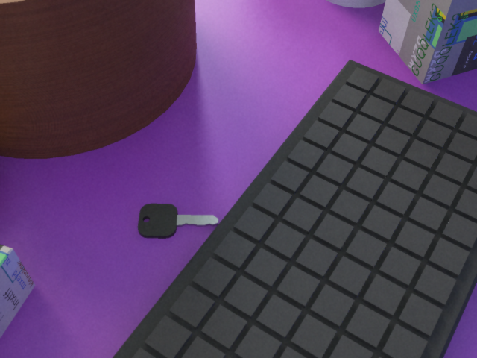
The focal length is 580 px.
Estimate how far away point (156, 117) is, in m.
0.377
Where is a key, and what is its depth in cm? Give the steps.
Pixel: (168, 221)
Endpoints: (139, 221), (218, 221)
Size in the image = 218 − 139 = 79 px
Physical size ≈ 4.5 cm
Distance from the camera = focal length × physical size / size in the image = 580 × 4.5 / 79 = 33.0 cm
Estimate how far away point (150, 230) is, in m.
0.323
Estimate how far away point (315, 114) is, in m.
0.361
